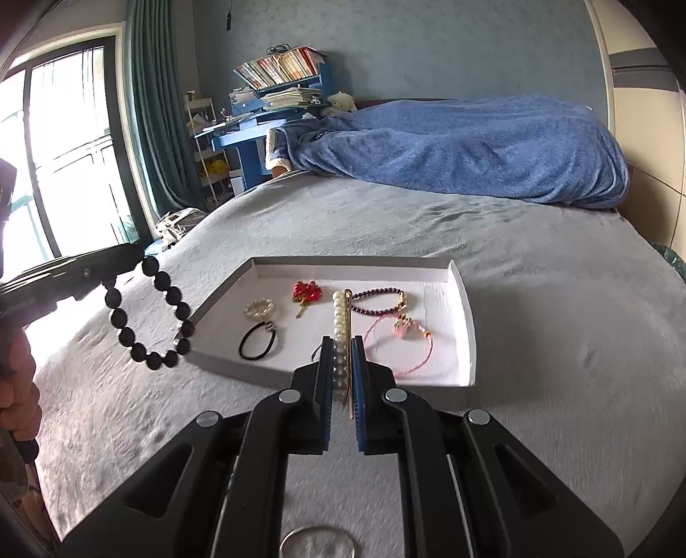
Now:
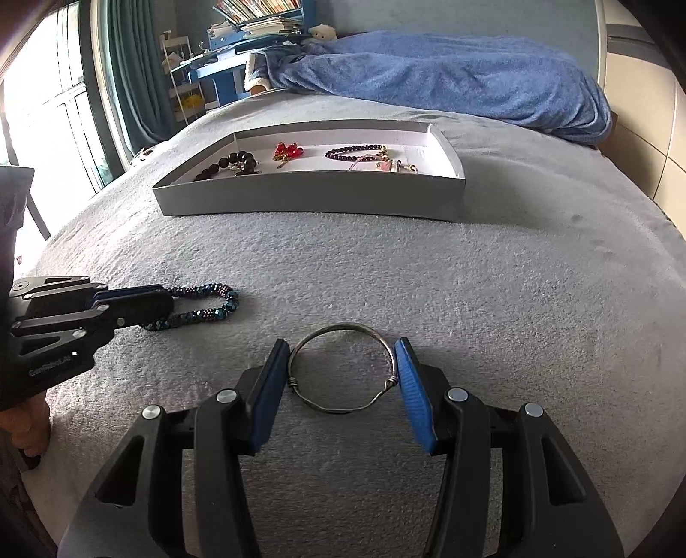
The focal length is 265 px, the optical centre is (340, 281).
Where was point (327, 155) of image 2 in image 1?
[346, 302]
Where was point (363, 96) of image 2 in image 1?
[384, 181]
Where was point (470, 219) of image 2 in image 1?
[479, 402]
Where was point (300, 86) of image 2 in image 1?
[321, 168]
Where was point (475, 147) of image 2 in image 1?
[497, 264]
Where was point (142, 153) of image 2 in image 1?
[167, 217]
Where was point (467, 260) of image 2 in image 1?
hidden
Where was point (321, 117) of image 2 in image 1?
[342, 223]
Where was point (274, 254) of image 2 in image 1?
hidden
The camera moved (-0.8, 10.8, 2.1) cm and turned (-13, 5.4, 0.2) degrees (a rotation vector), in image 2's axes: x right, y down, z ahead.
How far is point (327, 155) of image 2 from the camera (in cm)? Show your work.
In image 1: (346, 302)
Lens distortion: too large to triangulate
Estimated depth ≈ 29.6 cm
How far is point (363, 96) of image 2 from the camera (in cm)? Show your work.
In image 1: (384, 181)
Lens distortion: too large to triangulate
Estimated depth ≈ 75.1 cm
